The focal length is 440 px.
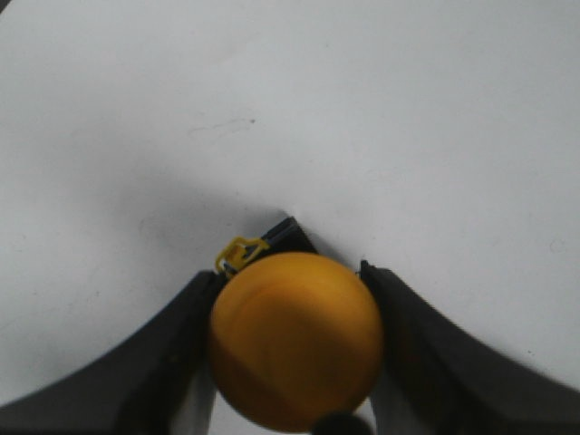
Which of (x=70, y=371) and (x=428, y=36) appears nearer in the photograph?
(x=70, y=371)

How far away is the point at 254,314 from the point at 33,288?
10.2 cm

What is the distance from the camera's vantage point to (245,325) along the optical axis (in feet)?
0.313

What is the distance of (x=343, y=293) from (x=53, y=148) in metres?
0.118

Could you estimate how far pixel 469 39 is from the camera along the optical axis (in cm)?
18.1

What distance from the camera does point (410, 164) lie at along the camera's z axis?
178 millimetres

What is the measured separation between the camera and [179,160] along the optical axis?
164 mm

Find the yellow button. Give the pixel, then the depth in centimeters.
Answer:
(295, 339), 9.5 centimeters

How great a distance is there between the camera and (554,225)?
189 mm

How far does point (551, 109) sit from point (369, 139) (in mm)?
80

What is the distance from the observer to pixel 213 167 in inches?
6.54

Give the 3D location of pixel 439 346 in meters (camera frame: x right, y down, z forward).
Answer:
(0.027, 0.027, 0.080)

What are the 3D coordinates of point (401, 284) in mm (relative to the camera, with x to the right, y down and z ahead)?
(28, 22, 111)

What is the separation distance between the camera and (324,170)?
0.172 metres

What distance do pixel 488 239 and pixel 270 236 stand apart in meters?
0.094

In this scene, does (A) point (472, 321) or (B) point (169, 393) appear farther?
(A) point (472, 321)

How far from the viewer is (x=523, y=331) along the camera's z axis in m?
0.187

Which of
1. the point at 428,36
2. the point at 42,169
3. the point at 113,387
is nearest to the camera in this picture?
the point at 113,387
